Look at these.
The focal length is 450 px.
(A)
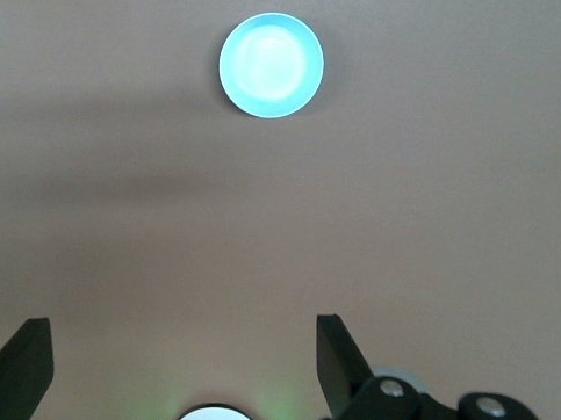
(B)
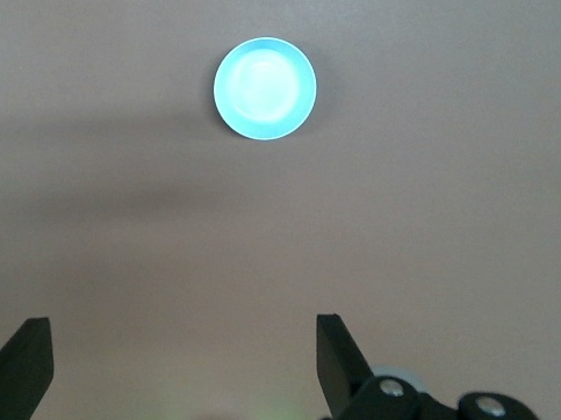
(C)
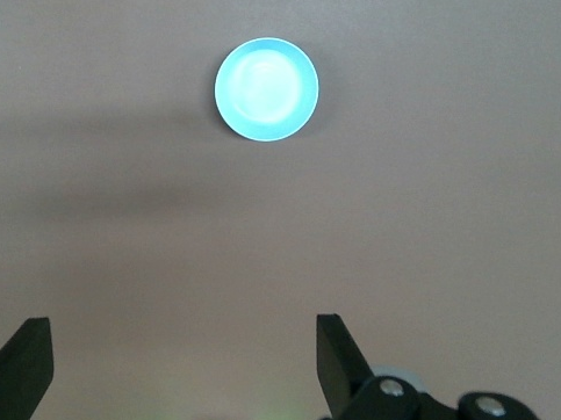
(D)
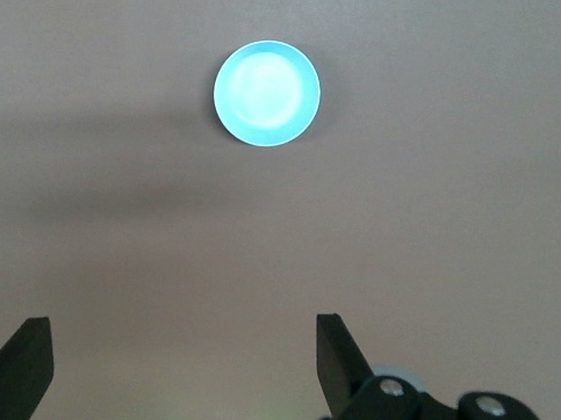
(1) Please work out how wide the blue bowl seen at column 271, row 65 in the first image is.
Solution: 4.9 in.
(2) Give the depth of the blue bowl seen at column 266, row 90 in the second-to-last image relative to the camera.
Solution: 22.0 in.
